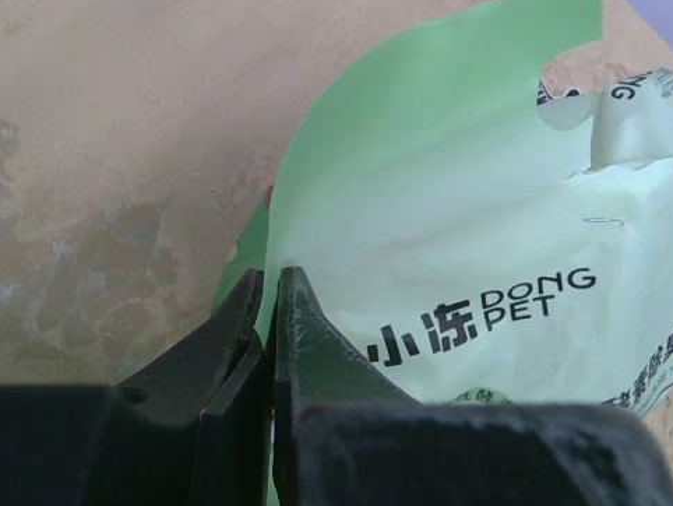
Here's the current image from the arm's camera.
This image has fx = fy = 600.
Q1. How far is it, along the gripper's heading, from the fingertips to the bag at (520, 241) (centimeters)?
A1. The gripper's remaining advance to be level with the bag at (520, 241) is 1.8 cm.

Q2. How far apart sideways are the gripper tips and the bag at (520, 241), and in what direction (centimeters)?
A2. Measured sideways from the fingers, the position of the bag at (520, 241) is 6.6 cm to the right.

